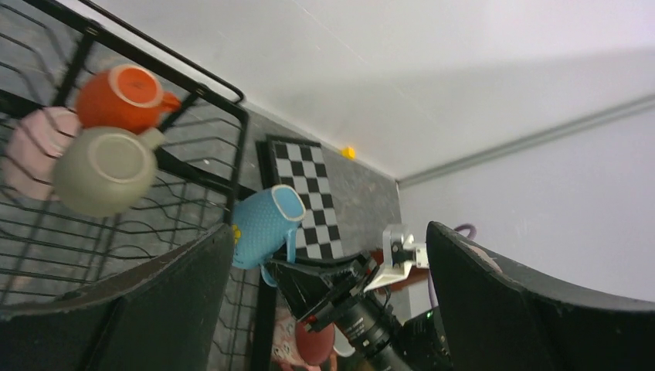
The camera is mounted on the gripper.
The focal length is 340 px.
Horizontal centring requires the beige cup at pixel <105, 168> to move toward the right.
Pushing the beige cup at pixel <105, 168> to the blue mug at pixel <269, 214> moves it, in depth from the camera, farther
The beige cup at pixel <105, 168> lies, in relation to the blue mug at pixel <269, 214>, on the left side of it in the image.
